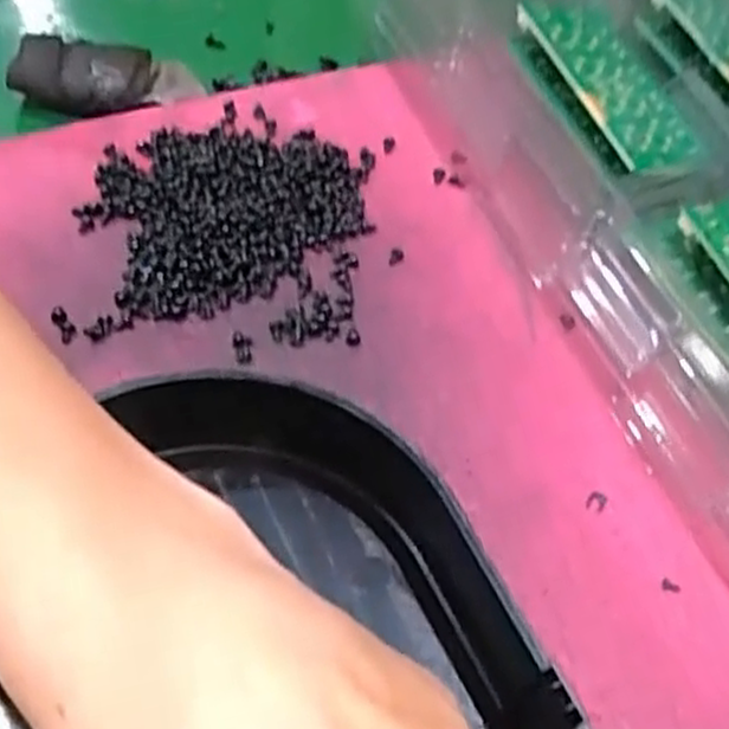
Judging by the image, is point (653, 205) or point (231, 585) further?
point (653, 205)

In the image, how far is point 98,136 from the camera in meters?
0.354

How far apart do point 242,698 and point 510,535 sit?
0.470 ft

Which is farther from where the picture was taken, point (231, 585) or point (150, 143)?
point (150, 143)

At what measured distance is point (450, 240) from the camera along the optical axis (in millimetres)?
350

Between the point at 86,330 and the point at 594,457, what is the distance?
6.82 inches

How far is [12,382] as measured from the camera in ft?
0.686

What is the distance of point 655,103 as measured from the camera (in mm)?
356

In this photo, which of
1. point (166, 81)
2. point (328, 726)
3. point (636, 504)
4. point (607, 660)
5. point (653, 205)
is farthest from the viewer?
point (166, 81)

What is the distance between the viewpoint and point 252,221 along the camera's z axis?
0.333m

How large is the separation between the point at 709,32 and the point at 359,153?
0.158 meters

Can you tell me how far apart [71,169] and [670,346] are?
226 millimetres

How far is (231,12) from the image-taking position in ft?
1.338

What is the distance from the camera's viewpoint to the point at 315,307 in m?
0.322

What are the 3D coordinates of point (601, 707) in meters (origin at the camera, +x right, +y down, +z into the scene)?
(0.068, 0.098, 0.258)

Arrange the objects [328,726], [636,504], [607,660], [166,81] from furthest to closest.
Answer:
1. [166,81]
2. [636,504]
3. [607,660]
4. [328,726]

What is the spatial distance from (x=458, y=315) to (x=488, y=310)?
0.039ft

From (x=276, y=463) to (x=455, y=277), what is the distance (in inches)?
4.31

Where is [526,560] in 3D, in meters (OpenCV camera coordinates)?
(0.050, 0.061, 0.280)

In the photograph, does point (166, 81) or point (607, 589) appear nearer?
point (607, 589)

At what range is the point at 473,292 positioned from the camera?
33.7cm

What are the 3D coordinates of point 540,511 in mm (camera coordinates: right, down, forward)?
(56, 47, 287)

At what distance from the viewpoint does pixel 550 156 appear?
34.6 centimetres
